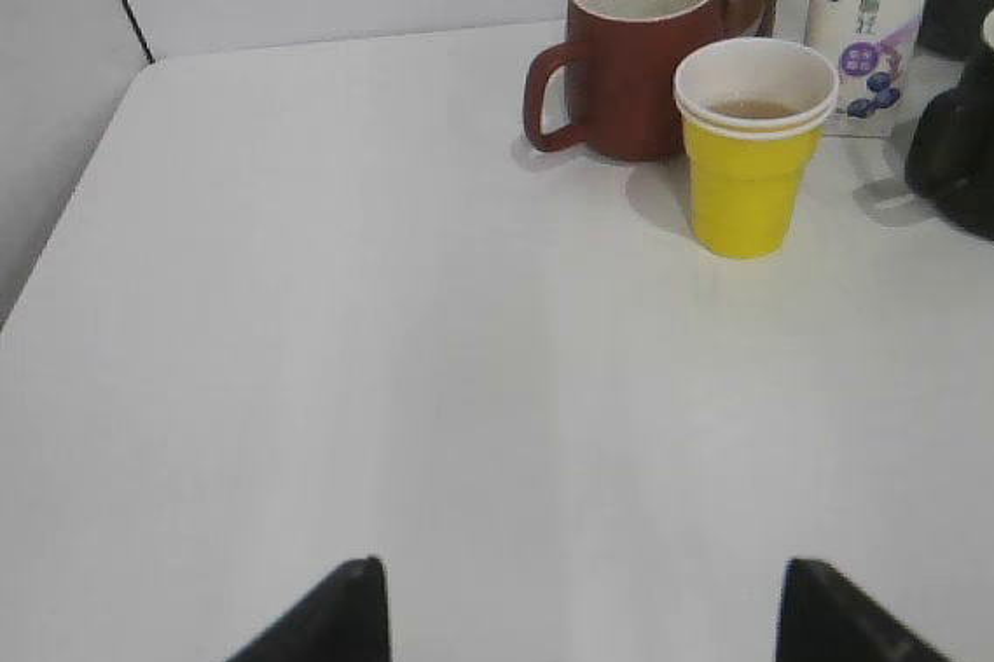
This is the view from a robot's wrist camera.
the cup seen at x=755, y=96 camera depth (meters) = 0.403
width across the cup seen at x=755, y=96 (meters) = 0.057
